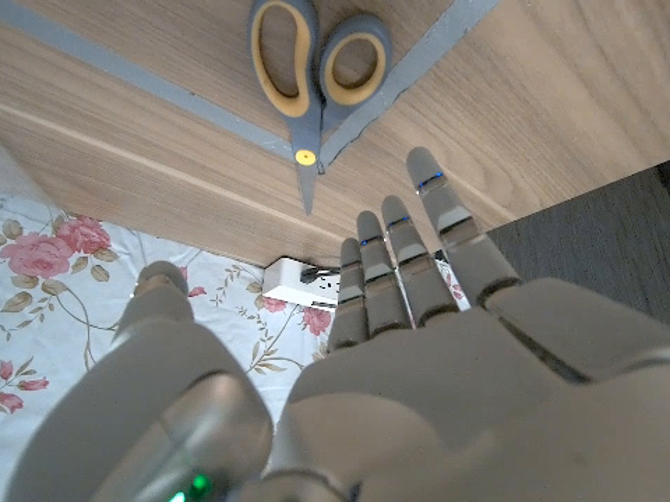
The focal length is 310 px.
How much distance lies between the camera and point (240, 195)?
0.339 m

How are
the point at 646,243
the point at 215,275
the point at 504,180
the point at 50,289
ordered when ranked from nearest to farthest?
the point at 504,180, the point at 50,289, the point at 215,275, the point at 646,243

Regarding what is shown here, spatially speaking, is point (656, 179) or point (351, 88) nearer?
point (351, 88)

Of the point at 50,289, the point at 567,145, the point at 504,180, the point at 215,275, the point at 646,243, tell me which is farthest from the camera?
the point at 646,243

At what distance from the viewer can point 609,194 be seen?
1.189 metres

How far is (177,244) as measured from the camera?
1.515 ft

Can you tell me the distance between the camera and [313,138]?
0.771 ft

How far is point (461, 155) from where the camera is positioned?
0.259 metres

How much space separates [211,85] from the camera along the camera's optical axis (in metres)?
0.221

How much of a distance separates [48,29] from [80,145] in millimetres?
113

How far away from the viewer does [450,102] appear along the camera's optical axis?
0.216 meters

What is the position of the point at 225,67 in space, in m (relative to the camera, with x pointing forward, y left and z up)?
(0.207, 0.071, 0.110)

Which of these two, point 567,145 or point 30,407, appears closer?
point 567,145

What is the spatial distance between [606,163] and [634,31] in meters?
0.114

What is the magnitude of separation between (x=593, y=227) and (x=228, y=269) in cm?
138.0

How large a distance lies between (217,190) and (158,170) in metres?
0.055

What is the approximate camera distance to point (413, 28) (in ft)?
0.579

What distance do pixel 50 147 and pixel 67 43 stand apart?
131 mm

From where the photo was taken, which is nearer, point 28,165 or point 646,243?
point 28,165

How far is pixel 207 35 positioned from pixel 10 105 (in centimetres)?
18.7

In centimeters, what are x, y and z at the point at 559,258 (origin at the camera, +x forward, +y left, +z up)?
(126.5, -92.6, -3.0)

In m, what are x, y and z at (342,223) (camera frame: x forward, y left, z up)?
(0.377, -0.010, 0.030)

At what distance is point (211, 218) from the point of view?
1.277 feet
